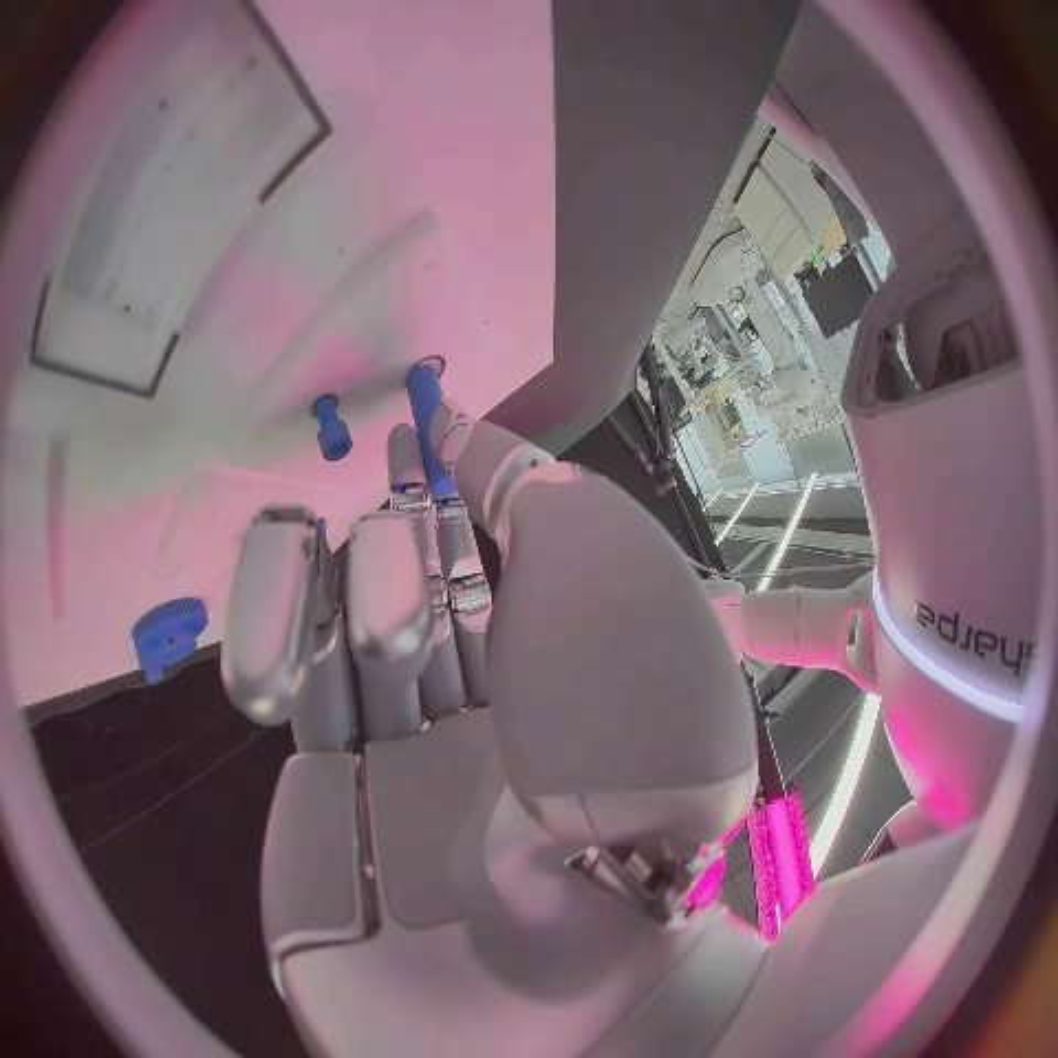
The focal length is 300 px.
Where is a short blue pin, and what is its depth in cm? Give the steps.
Location: (329, 424)
Edge pixels: (323, 395), (339, 459)
Size in pixels = √((339 - 323)² + (459 - 395)²) = 66 px
True size ≈ 2.4 cm
Distance from the camera = focal length · true size / size in pixels = 300 · 2.4 / 66 = 10.9 cm
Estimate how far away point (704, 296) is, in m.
1.880
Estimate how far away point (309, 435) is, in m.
0.116
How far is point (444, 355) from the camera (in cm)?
14.3
